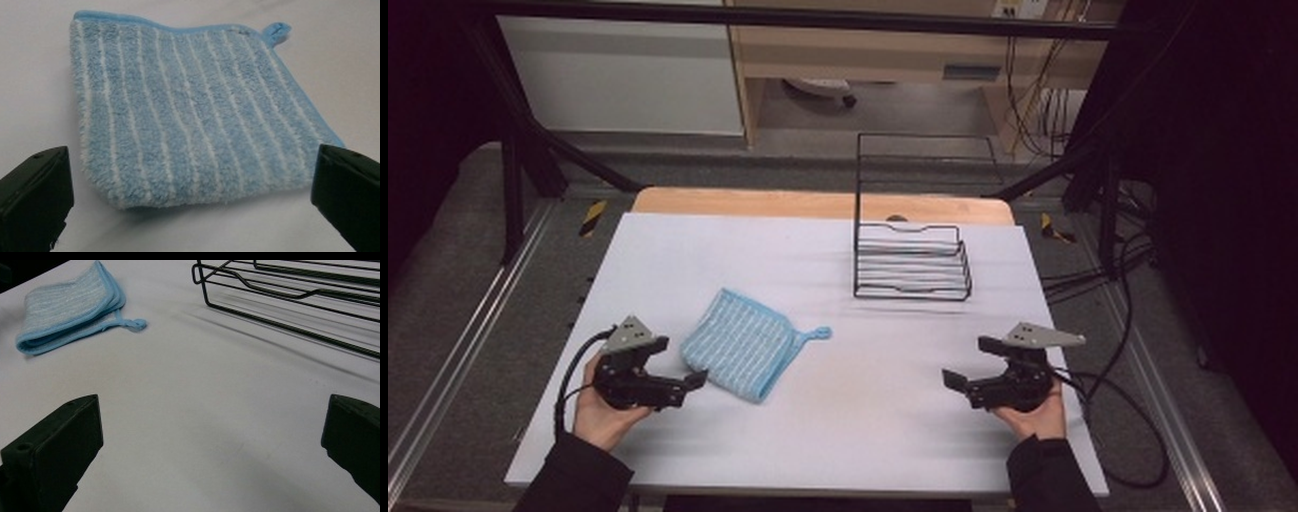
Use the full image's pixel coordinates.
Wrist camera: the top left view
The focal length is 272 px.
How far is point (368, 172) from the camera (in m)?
0.072
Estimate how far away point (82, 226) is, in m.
0.140
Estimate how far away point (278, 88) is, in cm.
18.2
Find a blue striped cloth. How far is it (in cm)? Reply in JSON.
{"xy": [193, 110], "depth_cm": 16.5}
